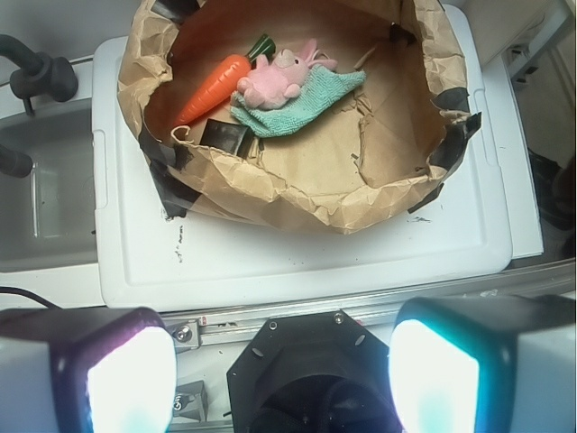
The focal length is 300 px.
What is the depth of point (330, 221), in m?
0.18
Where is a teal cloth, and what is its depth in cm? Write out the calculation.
Location: (325, 86)
Endpoints: (239, 121), (365, 78)
Size in pixels = √((365 - 239)² + (121 - 78)²) = 133 px
Actual size ≈ 12.9 cm
Distance from the camera = focal length · actual size / size in pixels = 300 · 12.9 / 133 = 29.1 cm
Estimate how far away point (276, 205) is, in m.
0.18
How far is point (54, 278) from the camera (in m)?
0.30
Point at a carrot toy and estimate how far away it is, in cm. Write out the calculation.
Location: (219, 85)
Endpoints: (180, 124), (268, 36)
Size in pixels = √((268 - 180)² + (124 - 36)²) = 124 px
Actual size ≈ 12.2 cm
Distance from the camera = focal length · actual size / size in pixels = 300 · 12.2 / 124 = 29.5 cm
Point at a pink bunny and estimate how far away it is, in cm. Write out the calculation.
Location: (269, 85)
Endpoints: (275, 57), (298, 95)
Size in pixels = √((298 - 275)² + (95 - 57)²) = 44 px
Actual size ≈ 4.1 cm
Distance from the camera = focal length · actual size / size in pixels = 300 · 4.1 / 44 = 28.0 cm
